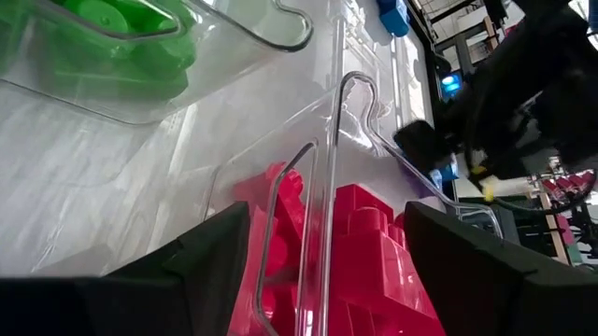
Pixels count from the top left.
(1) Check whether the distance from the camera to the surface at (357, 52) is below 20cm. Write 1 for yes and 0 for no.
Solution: 0
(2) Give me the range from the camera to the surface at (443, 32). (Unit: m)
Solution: 3.975m.
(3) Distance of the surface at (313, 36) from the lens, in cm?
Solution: 34.4cm.
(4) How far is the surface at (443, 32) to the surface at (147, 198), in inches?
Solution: 184.3in.
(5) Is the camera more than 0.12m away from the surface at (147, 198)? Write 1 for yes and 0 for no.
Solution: 1
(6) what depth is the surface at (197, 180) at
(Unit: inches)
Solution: 7.4in.
